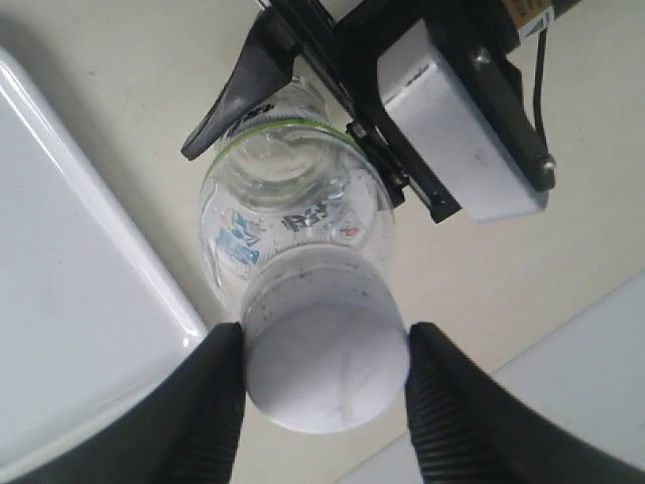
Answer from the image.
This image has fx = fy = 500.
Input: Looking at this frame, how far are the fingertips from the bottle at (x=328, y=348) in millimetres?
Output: 22 mm
